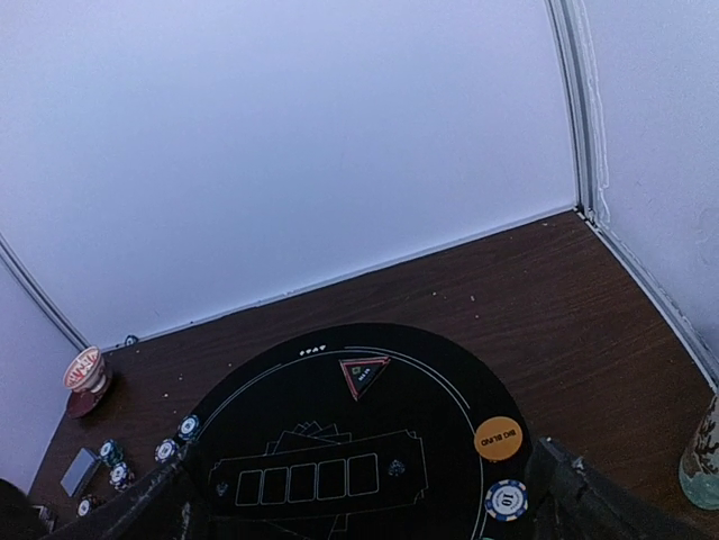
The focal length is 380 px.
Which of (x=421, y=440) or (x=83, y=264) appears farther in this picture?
(x=83, y=264)

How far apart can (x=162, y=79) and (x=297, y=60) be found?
21.4 centimetres

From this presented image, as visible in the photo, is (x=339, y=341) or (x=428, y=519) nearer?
(x=428, y=519)

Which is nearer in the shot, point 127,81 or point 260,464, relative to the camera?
point 260,464

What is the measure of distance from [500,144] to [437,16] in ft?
0.705

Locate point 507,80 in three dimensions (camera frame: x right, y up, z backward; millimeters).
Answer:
(206, 270, -483)

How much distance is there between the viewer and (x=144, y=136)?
0.526m

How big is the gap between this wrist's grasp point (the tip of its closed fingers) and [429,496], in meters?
0.282

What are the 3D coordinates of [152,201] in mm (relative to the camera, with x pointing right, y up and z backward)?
(-374, 114, -593)

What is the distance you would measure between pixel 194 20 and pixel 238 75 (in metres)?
0.111

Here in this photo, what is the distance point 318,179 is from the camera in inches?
22.74

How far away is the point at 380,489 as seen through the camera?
33.6 cm

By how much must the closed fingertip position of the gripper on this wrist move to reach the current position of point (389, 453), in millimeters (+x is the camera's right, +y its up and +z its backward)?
(23, -140, -274)

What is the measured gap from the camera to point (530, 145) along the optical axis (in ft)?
1.767

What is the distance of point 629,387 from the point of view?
0.314 meters

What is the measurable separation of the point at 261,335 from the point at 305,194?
24.2 centimetres

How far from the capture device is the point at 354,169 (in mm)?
567

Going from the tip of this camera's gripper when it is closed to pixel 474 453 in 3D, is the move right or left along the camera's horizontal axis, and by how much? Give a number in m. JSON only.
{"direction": "right", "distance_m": 0.105}

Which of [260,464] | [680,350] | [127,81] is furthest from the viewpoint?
[127,81]

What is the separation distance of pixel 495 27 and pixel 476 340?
42.6cm

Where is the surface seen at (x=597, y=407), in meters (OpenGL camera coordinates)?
(0.232, -0.141, -0.316)

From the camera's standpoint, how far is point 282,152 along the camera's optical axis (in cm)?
55.2

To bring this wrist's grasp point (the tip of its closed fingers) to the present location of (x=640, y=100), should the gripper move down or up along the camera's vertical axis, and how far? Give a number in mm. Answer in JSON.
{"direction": "up", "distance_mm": 253}

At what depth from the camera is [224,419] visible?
483 mm

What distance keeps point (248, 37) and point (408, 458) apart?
1.848 ft

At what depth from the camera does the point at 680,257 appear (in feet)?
1.195

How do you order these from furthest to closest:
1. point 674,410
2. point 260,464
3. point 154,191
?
point 154,191, point 260,464, point 674,410
